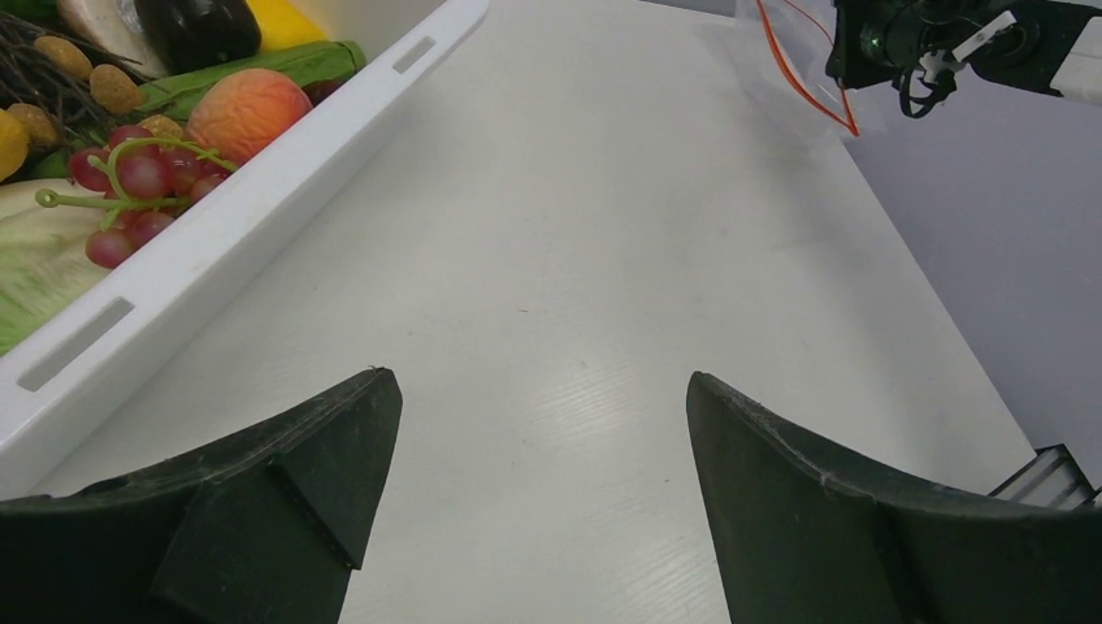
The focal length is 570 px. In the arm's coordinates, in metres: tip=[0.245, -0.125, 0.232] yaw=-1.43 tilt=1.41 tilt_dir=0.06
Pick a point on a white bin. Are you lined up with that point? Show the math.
White bin: at (247, 241)
Spot straight below the gripper: (386, 514)
Error right in the image ≈ -0.092 m
Error up in the image ≈ 0.078 m
Image right, in the arm's axes = (cos(yaw), sin(yaw)) = (cos(-1.43), sin(-1.43)) = (0.140, -0.990)
Image up, in the arm's axes = (-sin(yaw), cos(yaw)) = (0.990, 0.140)
Move = error right × image right + error up × image up = -0.092 × (0.140, -0.990) + 0.078 × (0.990, 0.140) = (0.064, 0.102) m
Target = tip + move = (0.245, -0.125) + (0.064, 0.102) = (0.309, -0.023) m
Length of the move = √(0.064² + 0.102²) = 0.120 m
Lined up (within 0.02 m)? 0.120 ≥ 0.02, so no
